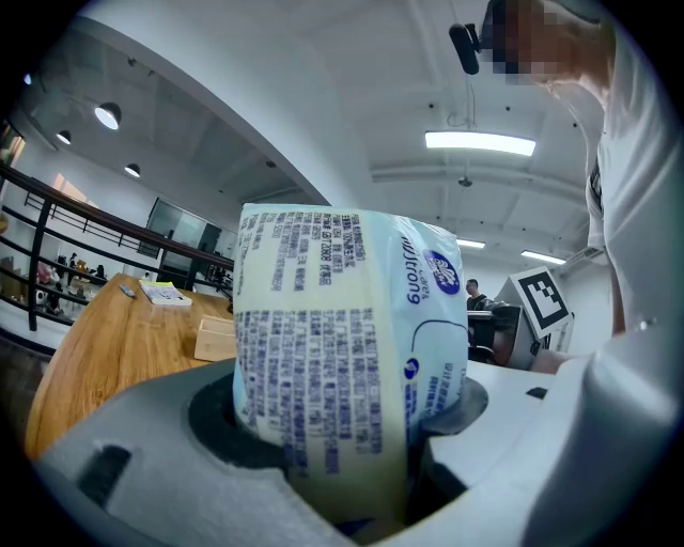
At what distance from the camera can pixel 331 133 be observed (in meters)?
1.825

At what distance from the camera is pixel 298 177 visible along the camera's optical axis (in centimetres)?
165.7

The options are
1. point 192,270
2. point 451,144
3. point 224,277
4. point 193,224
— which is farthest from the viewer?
point 193,224

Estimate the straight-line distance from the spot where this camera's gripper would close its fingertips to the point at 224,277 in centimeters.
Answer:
499.6

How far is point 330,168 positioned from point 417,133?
152.9 centimetres

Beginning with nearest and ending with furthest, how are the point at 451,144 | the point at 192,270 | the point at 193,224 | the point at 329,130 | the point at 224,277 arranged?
the point at 192,270 → the point at 451,144 → the point at 329,130 → the point at 224,277 → the point at 193,224

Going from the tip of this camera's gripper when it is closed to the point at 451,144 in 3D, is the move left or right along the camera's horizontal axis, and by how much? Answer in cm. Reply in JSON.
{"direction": "right", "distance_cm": 116.1}

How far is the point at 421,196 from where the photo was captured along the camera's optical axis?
3.106m

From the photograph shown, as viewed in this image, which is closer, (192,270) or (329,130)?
(192,270)

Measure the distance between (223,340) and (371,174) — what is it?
11.290 ft

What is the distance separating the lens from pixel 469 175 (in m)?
2.029

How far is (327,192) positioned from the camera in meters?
1.999

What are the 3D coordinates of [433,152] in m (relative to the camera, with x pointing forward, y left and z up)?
(2.114, -1.533, 2.008)

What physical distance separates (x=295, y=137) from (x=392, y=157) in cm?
195.1

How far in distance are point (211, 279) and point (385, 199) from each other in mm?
5612

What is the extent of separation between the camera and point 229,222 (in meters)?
5.715

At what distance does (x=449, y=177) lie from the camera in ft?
7.438

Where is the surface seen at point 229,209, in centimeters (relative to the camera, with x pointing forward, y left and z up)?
(552.3, 452.7, 252.1)

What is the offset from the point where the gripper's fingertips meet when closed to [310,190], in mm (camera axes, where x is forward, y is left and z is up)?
(1761, 394, 1073)

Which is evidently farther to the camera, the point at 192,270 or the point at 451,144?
the point at 451,144

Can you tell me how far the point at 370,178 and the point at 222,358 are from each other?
3431 mm

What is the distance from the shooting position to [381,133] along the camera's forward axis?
2132 mm

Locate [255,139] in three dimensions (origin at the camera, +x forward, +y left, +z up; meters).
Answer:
(1.133, 0.786, 1.226)

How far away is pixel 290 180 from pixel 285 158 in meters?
2.950

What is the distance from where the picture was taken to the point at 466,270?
3.845 metres
